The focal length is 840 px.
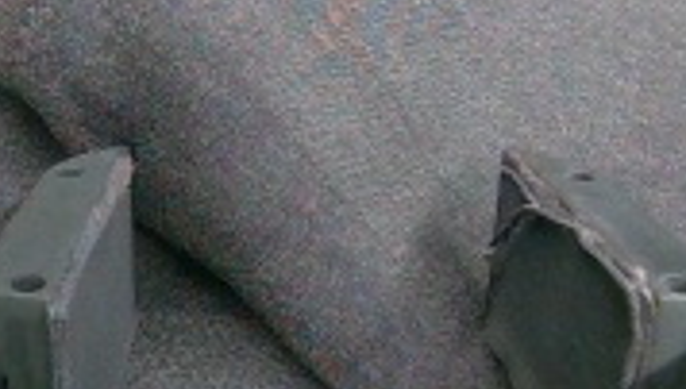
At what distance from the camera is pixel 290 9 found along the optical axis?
0.119 metres

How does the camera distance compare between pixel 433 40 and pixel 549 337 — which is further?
pixel 433 40

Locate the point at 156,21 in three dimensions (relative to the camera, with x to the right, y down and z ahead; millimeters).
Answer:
(-24, -22, 105)

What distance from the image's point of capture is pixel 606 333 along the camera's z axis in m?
0.078

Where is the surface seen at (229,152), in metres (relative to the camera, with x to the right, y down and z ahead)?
(-0.015, -0.005, 0.105)

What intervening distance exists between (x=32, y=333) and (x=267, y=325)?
0.151ft

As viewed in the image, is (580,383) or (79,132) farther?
(79,132)

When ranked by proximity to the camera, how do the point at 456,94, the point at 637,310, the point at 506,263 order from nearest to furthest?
the point at 637,310, the point at 506,263, the point at 456,94

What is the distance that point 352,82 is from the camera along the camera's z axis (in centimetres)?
12.1

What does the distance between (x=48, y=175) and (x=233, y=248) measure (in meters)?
0.026

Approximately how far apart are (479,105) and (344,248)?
42 millimetres

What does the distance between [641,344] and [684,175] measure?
0.279ft

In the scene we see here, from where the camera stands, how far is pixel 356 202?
11.1 centimetres

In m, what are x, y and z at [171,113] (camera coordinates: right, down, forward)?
(-0.022, -0.010, 0.105)

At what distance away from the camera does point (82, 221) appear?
3.20 inches

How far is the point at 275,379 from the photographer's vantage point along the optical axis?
105mm

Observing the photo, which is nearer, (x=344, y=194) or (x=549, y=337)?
(x=549, y=337)

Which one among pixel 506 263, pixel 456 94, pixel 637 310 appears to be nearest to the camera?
pixel 637 310

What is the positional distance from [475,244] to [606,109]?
0.153 ft

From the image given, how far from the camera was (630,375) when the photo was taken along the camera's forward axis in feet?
0.245

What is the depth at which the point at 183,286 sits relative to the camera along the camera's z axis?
115 mm

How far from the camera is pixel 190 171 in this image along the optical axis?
0.346ft
